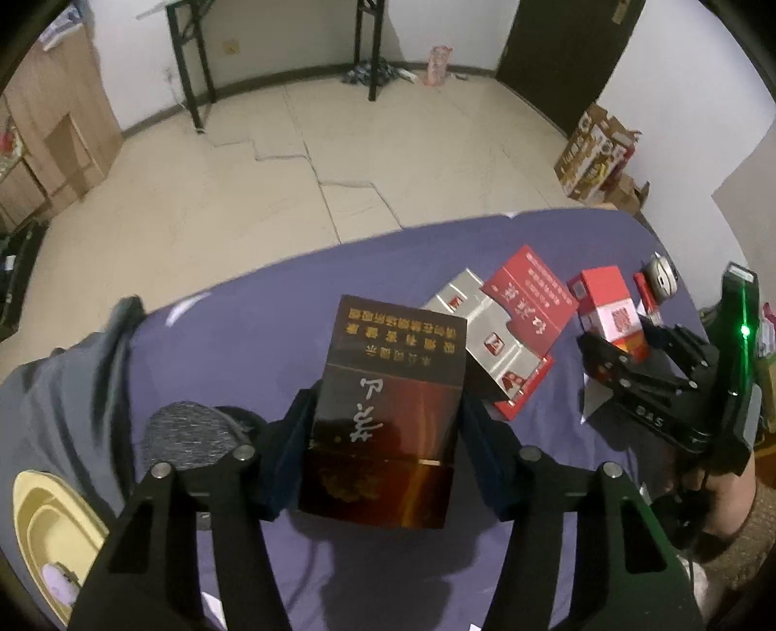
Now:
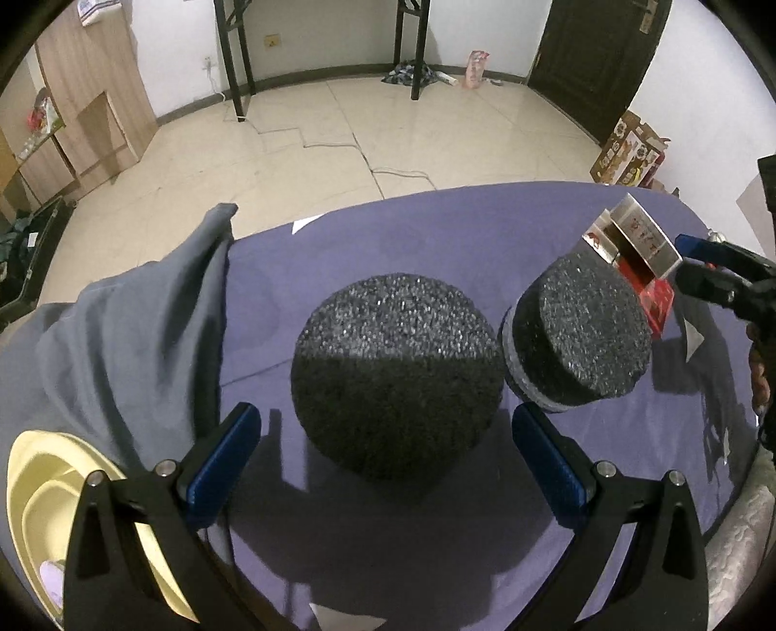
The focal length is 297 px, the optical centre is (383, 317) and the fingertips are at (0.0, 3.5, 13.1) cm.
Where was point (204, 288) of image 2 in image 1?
[113, 377]
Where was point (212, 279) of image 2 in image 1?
[118, 369]
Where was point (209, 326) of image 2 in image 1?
[117, 410]
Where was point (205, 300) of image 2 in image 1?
[115, 387]
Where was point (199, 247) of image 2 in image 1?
[108, 343]
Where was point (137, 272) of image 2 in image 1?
[76, 353]
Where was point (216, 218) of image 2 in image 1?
[119, 314]
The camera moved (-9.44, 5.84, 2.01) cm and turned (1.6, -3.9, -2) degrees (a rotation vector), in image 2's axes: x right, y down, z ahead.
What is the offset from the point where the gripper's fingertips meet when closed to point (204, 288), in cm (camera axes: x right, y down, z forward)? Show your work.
Match in image 1: (113, 377)
Lens distortion: too large to triangulate
Depth by eye ≈ 14.3 cm
Right of the camera ≈ -9.9 cm
Down from the camera ≈ -1.6 cm
From the fingertips = (right, down, depth) - fingertips = (-9.9, -1.6, 14.3) - (0.0, 3.5, 13.1) = (-9.9, -5.1, 1.2) cm
Between the fingers? no
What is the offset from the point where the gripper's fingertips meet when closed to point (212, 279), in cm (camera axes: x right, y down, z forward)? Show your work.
Match in image 1: (118, 369)
Lens distortion: too large to triangulate
Depth by eye ≈ 14.7 cm
Right of the camera ≈ -9.7 cm
Down from the camera ≈ -2.1 cm
From the fingertips = (right, down, depth) - fingertips = (-9.7, -2.1, 14.7) - (0.0, 3.5, 13.1) = (-9.7, -5.6, 1.6) cm
Between the fingers? no
